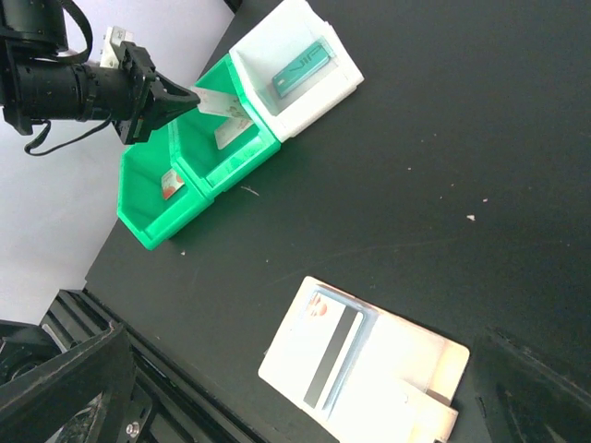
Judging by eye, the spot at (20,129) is 34 cm from the camera.
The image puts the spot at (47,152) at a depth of 62 cm.
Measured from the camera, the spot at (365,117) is 41 cm away.
